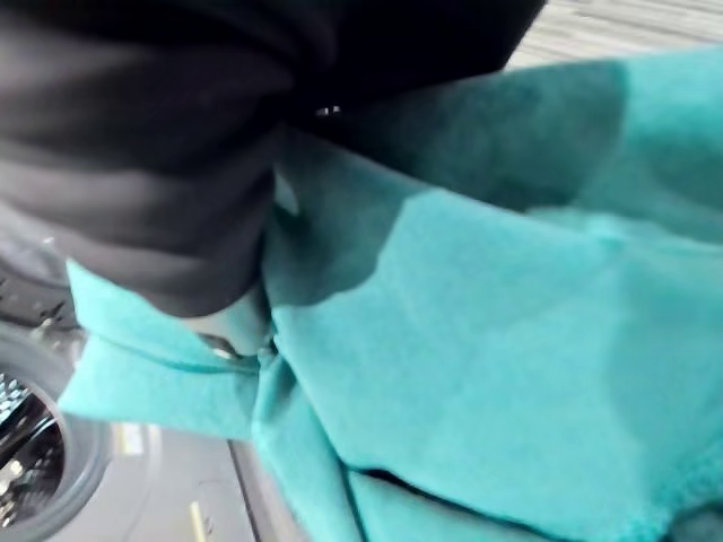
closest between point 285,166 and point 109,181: point 109,181
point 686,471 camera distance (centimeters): 8.7
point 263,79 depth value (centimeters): 5.9
